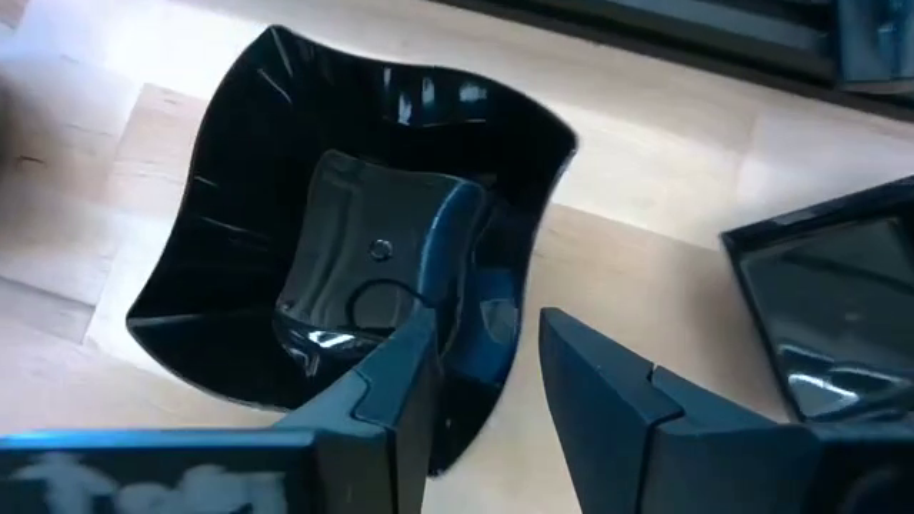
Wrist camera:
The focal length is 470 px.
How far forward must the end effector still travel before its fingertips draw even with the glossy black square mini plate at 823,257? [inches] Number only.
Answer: 0.8
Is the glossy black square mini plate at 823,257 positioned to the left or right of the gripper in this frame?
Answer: right
